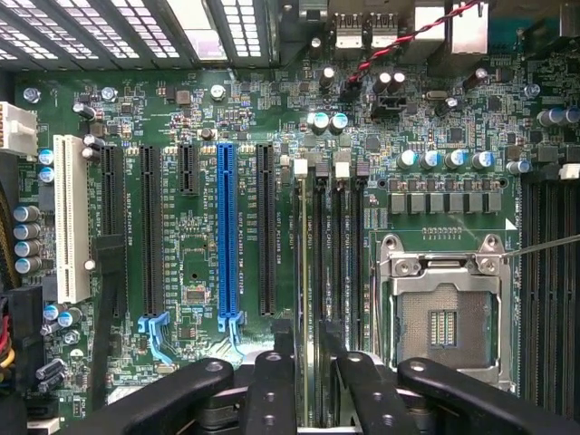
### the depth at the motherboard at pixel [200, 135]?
The depth is 192 mm.

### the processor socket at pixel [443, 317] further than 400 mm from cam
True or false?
false

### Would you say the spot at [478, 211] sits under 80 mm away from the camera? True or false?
false

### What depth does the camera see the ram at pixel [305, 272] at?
It's 193 mm away.

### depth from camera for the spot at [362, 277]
192 mm.

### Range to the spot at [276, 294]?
Depth: 195 mm.

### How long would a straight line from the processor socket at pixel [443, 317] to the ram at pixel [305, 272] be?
I'd say 79 mm.

